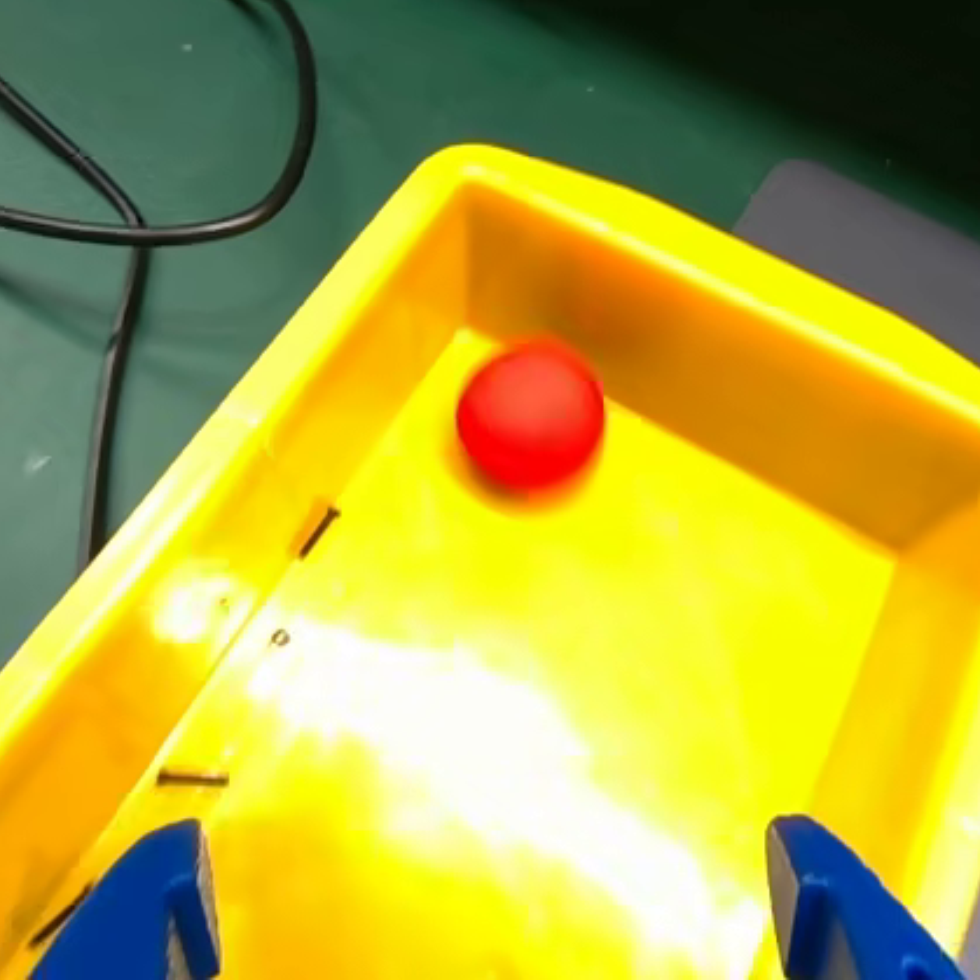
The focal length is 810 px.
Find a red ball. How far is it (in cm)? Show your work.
Location: (532, 412)
Edge pixels: (470, 458), (593, 376)
Size in the image = √((593 - 470)² + (458 - 376)²) = 148 px
True size ≈ 3.7 cm
Depth = focal length · true size / size in the image = 810 · 3.7 / 148 = 20.2 cm
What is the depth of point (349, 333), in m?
0.169
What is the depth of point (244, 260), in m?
0.231
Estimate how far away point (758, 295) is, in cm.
17.6
